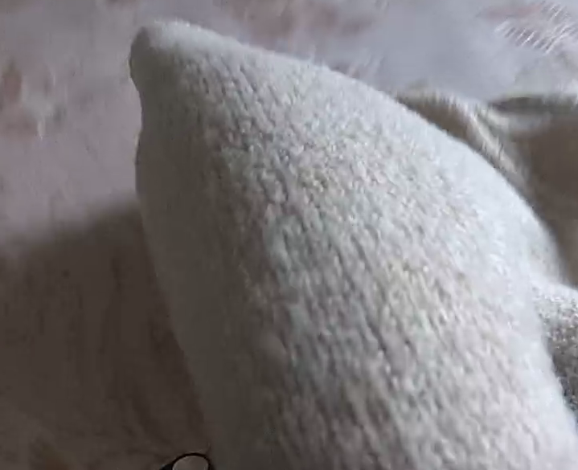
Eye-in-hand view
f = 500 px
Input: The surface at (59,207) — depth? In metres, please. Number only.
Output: 0.265
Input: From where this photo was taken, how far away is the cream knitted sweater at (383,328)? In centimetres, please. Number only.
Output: 7.3
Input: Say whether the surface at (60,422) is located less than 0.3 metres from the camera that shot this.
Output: Yes.
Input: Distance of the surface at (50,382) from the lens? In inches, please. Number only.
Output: 8.6
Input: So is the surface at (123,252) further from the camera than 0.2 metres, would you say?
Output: Yes.
